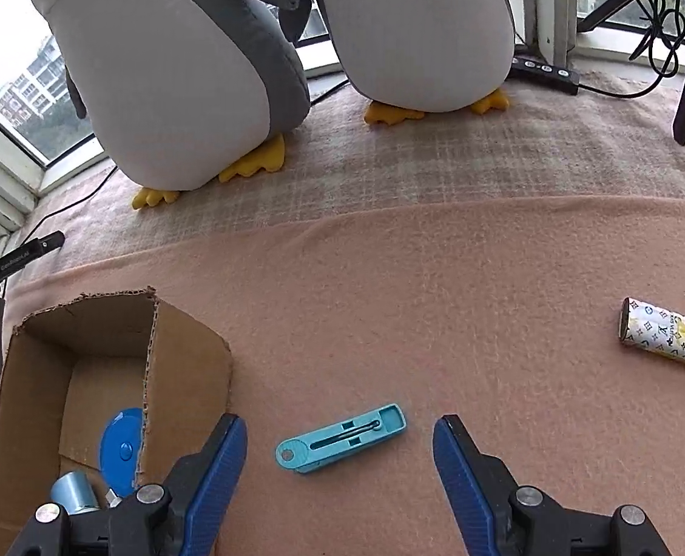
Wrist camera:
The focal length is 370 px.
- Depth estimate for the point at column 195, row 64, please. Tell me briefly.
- About 20 centimetres.
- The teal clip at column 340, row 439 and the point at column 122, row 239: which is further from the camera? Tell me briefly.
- The point at column 122, row 239 is the more distant one.
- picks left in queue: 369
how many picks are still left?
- There are 369 picks left in the queue.
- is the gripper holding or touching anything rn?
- No, the jaws are open and nothing is held between them.
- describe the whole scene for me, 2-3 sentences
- A pinkish-brown cloth covers most of the surface, with a teal clip near the open gripper jaws and a patterned white cylinder at the right edge. On the left is an open cardboard box with a blue round item and a light blue cylindrical item inside. Behind the cloth, two grey and white plush toys with yellow-orange feet sit near windows, with black cables around them.
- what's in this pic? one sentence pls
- An open gripper over a pinkish-brown cloth with a teal clip on it, an open cardboard box to the left, and penguin-like plush toys by the windows.
